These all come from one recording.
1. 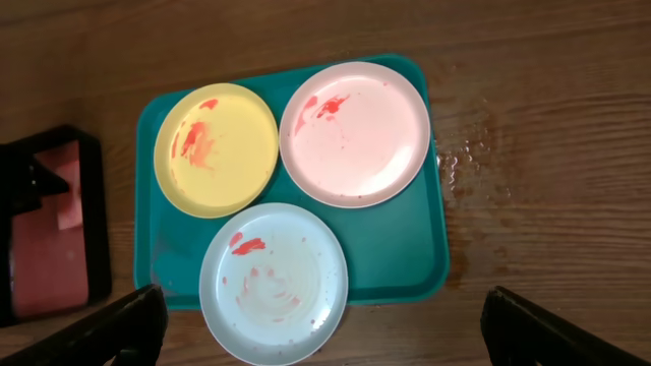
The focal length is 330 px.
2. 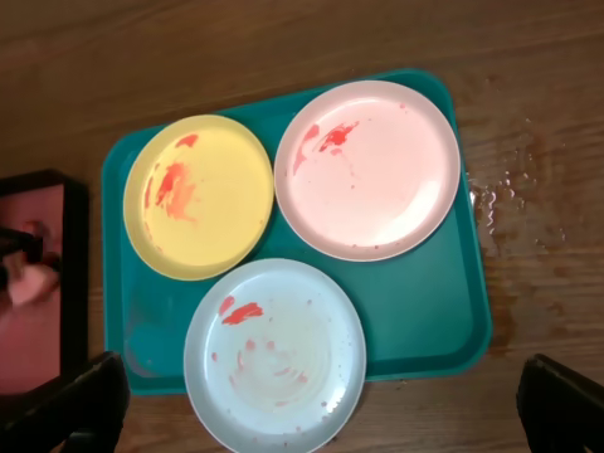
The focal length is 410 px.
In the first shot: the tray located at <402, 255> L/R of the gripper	right
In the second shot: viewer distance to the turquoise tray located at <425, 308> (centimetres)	39.1
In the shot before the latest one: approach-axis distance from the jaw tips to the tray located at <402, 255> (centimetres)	24.8
